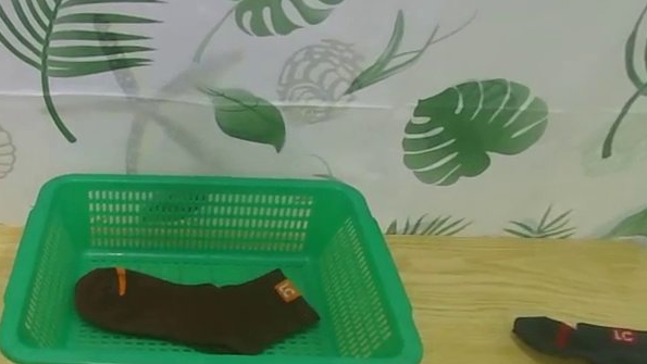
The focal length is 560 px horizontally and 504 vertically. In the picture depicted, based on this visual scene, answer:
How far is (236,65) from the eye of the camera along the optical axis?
1.804 feet

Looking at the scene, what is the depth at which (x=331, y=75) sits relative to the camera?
0.59m

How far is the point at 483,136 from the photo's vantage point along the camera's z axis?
0.68m

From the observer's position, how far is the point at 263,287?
2.019 ft

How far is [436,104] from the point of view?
64.2cm

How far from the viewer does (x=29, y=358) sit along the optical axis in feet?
1.30

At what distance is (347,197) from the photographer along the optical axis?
0.63m

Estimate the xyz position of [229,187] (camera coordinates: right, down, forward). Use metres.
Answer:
(-0.101, 0.006, 0.621)

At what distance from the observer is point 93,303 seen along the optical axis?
21.57 inches

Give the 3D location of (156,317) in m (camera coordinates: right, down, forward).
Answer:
(-0.169, 0.156, 0.558)

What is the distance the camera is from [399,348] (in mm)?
478

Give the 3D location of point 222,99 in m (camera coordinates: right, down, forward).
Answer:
(-0.099, -0.092, 0.569)
